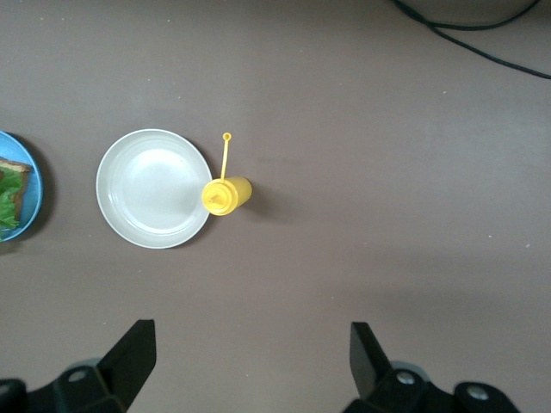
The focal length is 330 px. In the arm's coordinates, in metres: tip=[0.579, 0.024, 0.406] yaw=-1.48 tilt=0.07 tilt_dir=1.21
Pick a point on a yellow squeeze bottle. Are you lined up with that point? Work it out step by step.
Yellow squeeze bottle: pixel (225, 195)
Going straight down, the gripper lands at: (283, 222)
Gap right in the image ~ -0.067 m
Gap up in the image ~ 0.053 m
Image right, in the arm's axes = (cos(yaw), sin(yaw)) = (cos(-1.48), sin(-1.48)) = (0.091, -0.996)
Image up, in the arm's axes = (-sin(yaw), cos(yaw)) = (0.996, 0.091)
Move = gap right * image right + gap up * image up = -0.067 * (0.091, -0.996) + 0.053 * (0.996, 0.091) = (0.047, 0.072) m
Goal = tip + move = (0.579, 0.024) + (0.047, 0.072) = (0.626, 0.096) m
Distance to move = sqrt(0.047**2 + 0.072**2) = 0.086 m
Lined up (within 0.02 m)? 0.086 >= 0.02, so no
